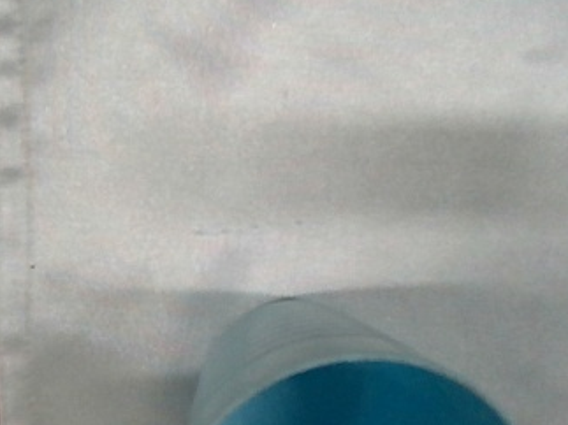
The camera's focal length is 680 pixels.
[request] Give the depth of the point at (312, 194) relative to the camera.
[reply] 0.212 m
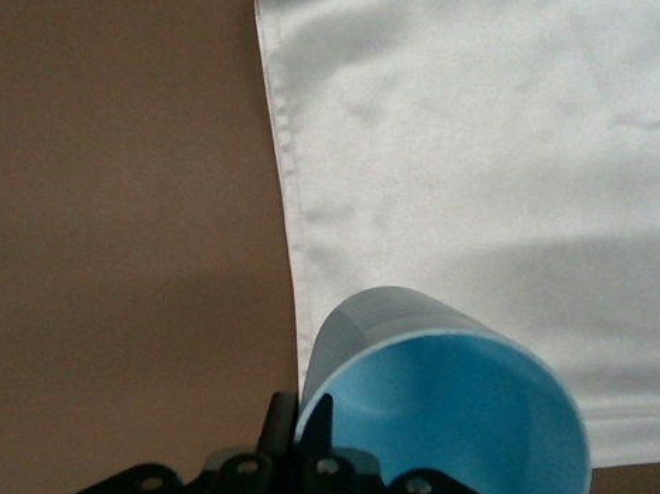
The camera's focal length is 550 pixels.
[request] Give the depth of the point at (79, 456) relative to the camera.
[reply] 0.422 m
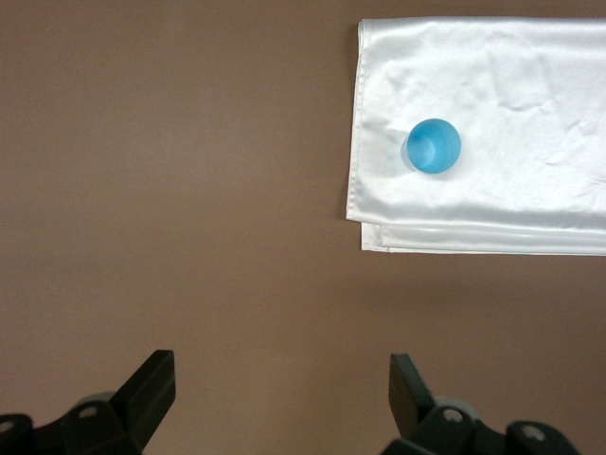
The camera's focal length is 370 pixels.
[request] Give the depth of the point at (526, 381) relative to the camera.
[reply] 0.623 m
